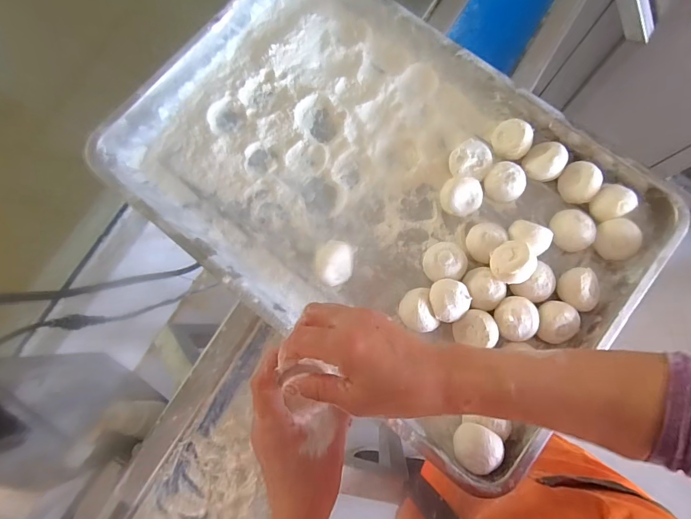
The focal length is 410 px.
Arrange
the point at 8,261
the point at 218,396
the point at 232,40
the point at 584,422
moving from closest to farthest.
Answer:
the point at 584,422, the point at 218,396, the point at 232,40, the point at 8,261

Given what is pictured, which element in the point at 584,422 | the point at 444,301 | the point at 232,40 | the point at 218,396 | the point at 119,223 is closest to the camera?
the point at 584,422

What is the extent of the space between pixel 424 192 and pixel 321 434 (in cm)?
29.1

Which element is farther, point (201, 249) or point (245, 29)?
point (245, 29)

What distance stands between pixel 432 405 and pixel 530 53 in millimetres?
505

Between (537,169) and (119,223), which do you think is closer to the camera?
(537,169)

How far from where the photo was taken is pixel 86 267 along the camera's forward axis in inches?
34.10

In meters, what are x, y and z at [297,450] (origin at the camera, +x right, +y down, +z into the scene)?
(-0.034, 0.139, 0.303)

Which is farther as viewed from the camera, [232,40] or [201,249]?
[232,40]

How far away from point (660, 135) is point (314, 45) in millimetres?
928

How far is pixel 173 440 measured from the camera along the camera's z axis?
0.455 metres

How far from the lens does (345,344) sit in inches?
10.86

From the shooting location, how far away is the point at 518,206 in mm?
467

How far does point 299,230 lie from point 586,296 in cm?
31.9

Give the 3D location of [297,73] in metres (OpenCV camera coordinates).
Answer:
(-0.060, -0.236, 0.513)

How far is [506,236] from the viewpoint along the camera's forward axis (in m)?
0.437

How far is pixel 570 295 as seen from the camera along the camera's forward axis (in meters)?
0.412

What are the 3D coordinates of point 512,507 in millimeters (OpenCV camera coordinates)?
(168, 246, 402)

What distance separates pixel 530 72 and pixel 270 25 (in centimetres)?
35.4

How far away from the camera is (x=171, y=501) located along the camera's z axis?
442 millimetres

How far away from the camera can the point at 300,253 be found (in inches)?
18.71

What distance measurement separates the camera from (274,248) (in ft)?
1.557

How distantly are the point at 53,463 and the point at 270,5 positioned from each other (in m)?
0.567
